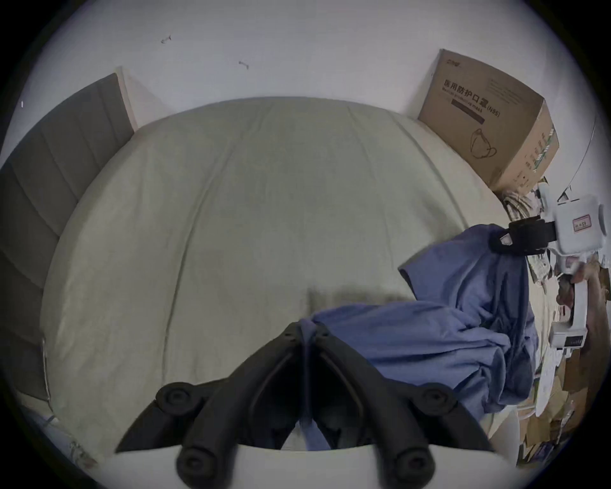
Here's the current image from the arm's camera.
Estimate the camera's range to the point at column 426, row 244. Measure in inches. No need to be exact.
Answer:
Roughly 9 inches.
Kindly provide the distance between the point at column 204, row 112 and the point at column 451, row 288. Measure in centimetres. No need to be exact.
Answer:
That's roughly 85 centimetres.
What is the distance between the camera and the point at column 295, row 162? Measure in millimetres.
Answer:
Maybe 310 millimetres.
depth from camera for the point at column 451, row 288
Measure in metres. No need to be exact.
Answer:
0.19 metres.
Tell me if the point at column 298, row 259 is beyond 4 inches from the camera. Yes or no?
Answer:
Yes
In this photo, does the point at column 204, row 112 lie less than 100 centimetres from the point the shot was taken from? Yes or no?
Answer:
Yes
